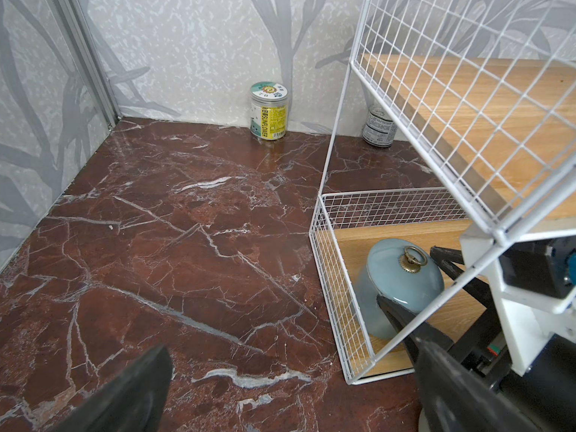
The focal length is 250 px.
The depth at the blue-grey canister located at (400, 274) is 10.0 inches.
The sideways correction needed to align the end effector with the blue-grey canister located at (400, 274) is 4.3 inches right.
